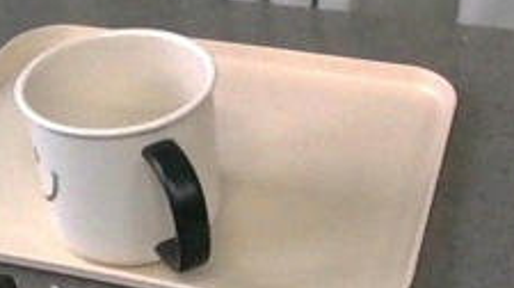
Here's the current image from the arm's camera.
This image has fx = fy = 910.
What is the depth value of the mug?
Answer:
Approx. 47.5 cm
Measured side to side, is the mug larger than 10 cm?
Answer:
Nope
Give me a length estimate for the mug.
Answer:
Approx. 11.9 cm
